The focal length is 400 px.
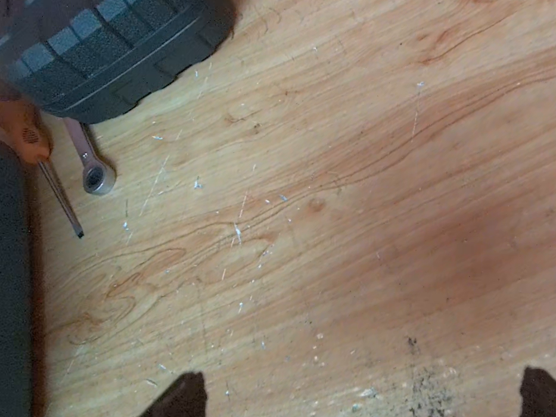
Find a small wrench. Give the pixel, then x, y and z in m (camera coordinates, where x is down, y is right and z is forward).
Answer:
(92, 163), at (-0.030, -0.116, 0.292)

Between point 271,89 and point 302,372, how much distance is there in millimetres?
150

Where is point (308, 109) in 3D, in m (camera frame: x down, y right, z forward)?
(-0.054, 0.019, 0.232)

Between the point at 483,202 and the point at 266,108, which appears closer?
the point at 483,202

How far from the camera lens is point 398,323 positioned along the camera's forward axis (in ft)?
0.584

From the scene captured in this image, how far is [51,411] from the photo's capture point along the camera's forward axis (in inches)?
10.18

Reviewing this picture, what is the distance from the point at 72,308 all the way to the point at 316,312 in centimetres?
15.5

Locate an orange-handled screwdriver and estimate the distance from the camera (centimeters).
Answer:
[17, 125], 32.2 centimeters

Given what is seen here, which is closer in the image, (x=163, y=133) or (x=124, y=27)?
(x=124, y=27)

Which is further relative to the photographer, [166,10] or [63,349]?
[63,349]

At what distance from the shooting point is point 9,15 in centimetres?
26.5

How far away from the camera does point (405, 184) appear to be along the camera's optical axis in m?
0.192

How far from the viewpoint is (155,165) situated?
275mm

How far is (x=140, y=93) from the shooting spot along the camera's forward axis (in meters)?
0.285

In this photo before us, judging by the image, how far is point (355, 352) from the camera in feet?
0.606

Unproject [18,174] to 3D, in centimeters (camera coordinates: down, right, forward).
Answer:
(-2.4, -16.5, 30.7)

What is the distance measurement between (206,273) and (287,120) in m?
0.091

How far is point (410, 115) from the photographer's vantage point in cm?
20.0
